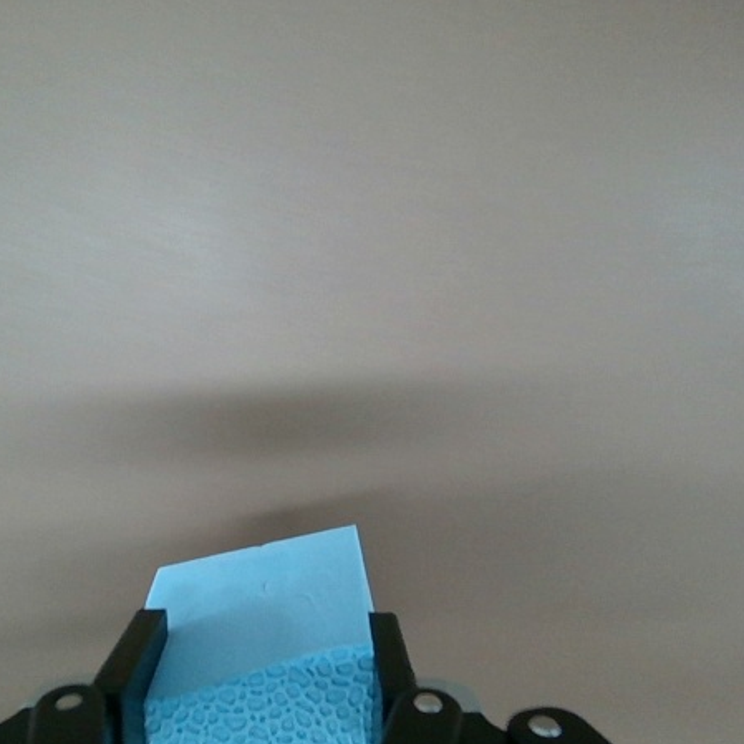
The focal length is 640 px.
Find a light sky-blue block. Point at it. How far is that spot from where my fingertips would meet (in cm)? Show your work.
Where the fingertips would meet: pixel (264, 644), depth ~ 16.4 cm
Light sky-blue block: pixel (264, 605), depth ~ 15.8 cm
Ahead = object depth - fingertip depth = 15.8 - 16.4 = -0.6 cm
Right of the fingertips ~ 0.0 cm
Down from the fingertips ~ -1.2 cm
Distance = sqrt(ahead**2 + right**2 + down**2) = sqrt((-0.6)**2 + 0.0**2 + (-1.2)**2) = 1.3 cm
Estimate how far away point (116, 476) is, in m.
0.281
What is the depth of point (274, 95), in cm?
26.8
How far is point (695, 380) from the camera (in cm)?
30.6
